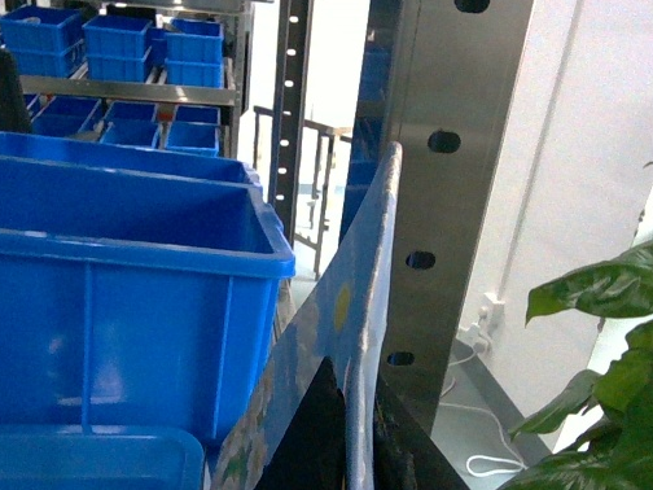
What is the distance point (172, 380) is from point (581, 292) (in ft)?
2.354

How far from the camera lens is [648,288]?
86.4 cm

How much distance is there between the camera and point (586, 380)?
3.361 feet

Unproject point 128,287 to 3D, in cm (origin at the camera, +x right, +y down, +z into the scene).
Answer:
(-14.0, 3.0, 36.1)

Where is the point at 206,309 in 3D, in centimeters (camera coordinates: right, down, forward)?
(-8.9, 4.8, 38.0)

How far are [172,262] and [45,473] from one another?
18.5 centimetres

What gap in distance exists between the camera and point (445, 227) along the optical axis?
0.706 ft

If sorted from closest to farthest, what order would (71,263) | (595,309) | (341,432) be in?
(341,432) → (71,263) → (595,309)

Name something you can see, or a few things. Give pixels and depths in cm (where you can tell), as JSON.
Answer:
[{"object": "green plant", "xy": [630, 384], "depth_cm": 86.8}, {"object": "floral-printed gift bag", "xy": [319, 319]}, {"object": "perforated steel post", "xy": [447, 163], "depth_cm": 20.4}]

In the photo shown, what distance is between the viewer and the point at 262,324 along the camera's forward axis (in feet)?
1.304

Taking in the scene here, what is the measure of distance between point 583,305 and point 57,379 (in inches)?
31.04

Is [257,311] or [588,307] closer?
[257,311]

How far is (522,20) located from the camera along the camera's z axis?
0.203m

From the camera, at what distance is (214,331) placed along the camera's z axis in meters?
0.388

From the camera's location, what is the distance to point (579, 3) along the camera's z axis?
4.198ft

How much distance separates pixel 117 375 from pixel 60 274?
8.9 centimetres

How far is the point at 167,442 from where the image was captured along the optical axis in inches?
15.01
